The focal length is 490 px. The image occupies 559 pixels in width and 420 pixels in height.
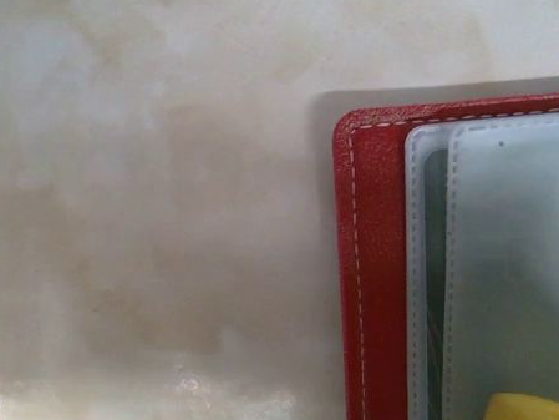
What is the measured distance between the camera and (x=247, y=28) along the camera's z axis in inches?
3.87

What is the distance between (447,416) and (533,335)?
0.023 meters

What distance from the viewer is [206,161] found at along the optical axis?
0.102 meters

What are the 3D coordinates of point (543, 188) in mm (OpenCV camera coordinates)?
(46, -4, 90)

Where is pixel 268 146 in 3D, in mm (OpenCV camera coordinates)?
(-2, -13, 101)

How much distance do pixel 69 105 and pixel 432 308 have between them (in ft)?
0.280

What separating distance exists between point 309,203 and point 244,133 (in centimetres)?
1.9

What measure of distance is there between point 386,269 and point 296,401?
36 mm

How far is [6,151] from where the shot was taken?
0.104m

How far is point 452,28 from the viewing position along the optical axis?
96 mm

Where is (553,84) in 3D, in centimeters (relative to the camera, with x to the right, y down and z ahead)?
(5.1, -2.3, 9.6)

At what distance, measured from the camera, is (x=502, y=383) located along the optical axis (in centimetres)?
9.7

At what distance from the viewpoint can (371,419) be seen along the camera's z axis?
0.104m

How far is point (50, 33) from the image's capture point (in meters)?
0.100

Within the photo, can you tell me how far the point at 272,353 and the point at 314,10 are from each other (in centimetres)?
7.0

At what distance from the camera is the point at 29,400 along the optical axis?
11.1 cm

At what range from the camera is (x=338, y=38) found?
9.7 centimetres

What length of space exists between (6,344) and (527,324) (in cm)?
11.2
